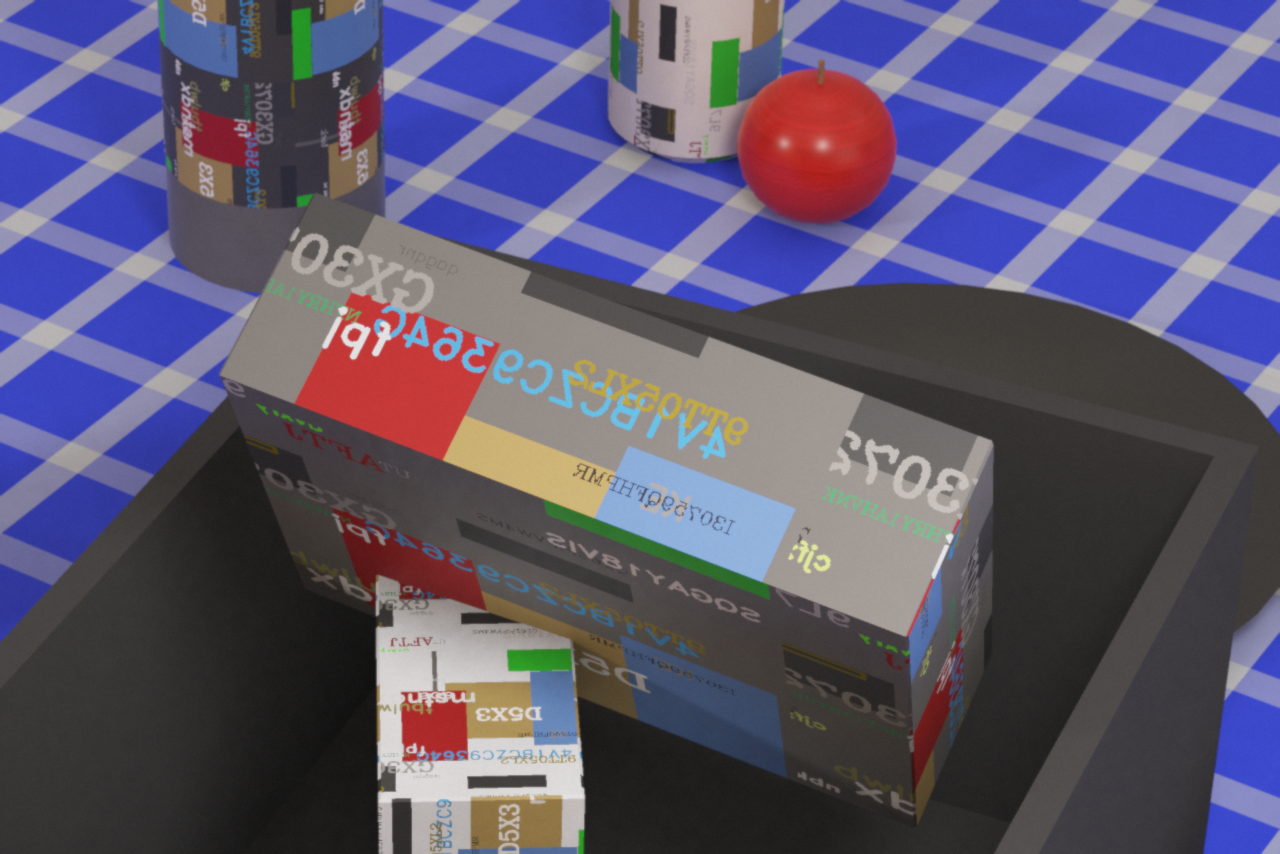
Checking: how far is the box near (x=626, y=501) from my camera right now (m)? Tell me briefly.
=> About 1.10 metres.
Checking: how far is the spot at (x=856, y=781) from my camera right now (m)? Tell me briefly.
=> About 1.20 metres.
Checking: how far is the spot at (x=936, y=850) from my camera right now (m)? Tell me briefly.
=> About 1.36 metres.
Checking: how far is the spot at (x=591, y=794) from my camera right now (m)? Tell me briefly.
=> About 1.38 metres.
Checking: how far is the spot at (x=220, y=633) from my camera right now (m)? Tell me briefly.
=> About 1.28 metres.
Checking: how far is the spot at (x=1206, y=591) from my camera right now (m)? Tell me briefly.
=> About 1.24 metres.
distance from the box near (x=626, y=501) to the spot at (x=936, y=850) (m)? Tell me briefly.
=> They're about 0.30 metres apart.
